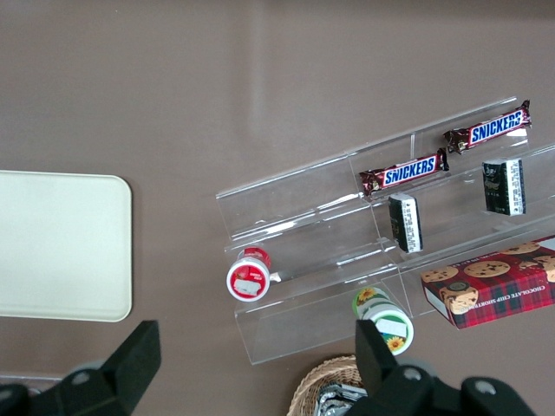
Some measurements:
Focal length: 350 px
depth of the spot at pixel <312, 233>
I need it in millimetres.
about 587 mm
Length of the straight line joining the spot at pixel <282, 299> and the spot at pixel <368, 102> (millimetres)?
about 351 mm
how far is it the spot at pixel <312, 233> to the spot at pixel <266, 221>
I need it in millimetres.
about 81 mm
Would you say the spot at pixel <498, 199> or the spot at pixel <418, 179> is farther from the camera?
the spot at pixel <418, 179>
Report the depth value at the spot at pixel <282, 299>. I need it in millimetres.
about 551 mm
Depth to the spot at pixel <368, 102>, please. I need it in millimetres.
about 566 mm
